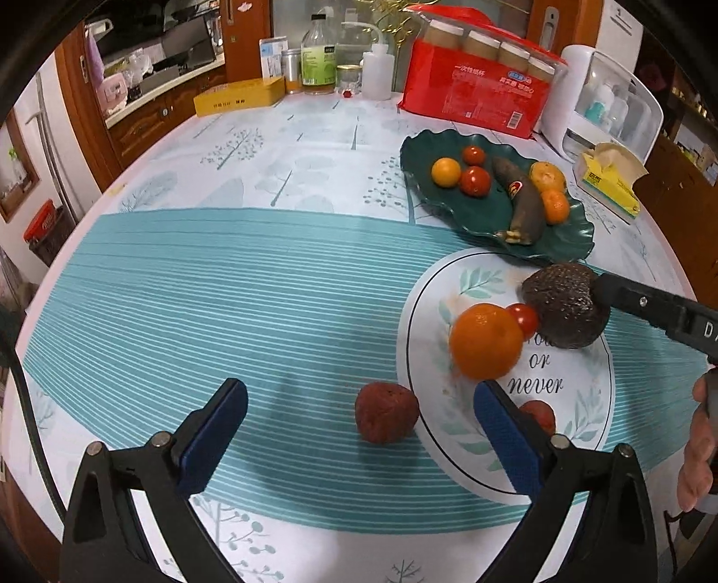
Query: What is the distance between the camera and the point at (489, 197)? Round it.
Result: Approximately 0.25 m.
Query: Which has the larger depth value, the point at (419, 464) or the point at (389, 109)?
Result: The point at (389, 109).
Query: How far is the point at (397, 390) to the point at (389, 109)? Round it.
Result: Approximately 0.49 m.
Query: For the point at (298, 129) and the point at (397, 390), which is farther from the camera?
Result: The point at (298, 129).
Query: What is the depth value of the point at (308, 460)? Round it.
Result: Approximately 0.13 m.
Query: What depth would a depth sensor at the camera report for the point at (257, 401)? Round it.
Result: Approximately 0.14 m.
